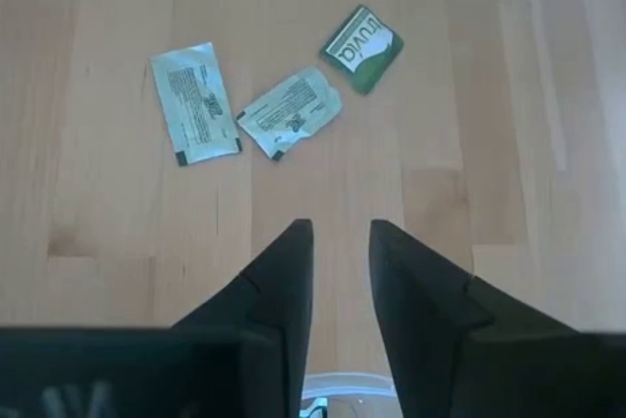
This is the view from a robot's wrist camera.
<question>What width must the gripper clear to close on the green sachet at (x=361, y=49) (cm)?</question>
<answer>3.9 cm</answer>
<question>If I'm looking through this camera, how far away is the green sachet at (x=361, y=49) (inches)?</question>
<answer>10.9 in</answer>
